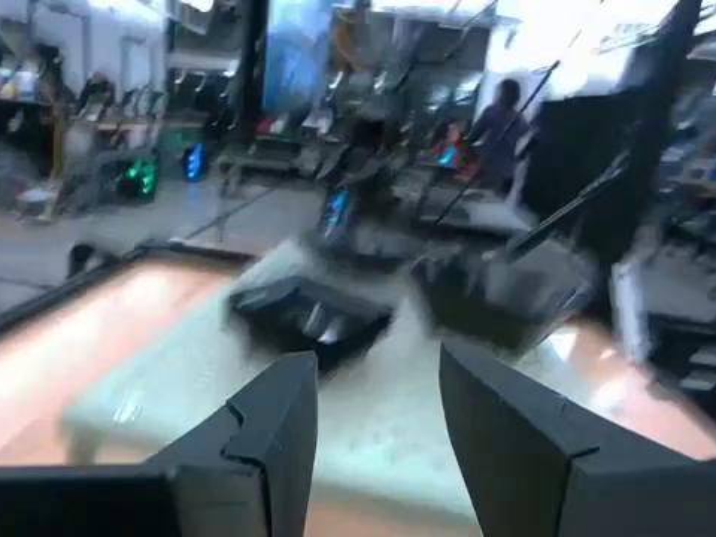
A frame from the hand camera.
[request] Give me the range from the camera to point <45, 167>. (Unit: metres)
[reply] 3.64
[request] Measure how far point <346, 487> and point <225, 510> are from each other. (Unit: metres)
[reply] 0.13
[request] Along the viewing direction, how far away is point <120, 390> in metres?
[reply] 0.20
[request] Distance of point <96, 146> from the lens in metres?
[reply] 3.75
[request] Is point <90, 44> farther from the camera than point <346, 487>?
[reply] yep
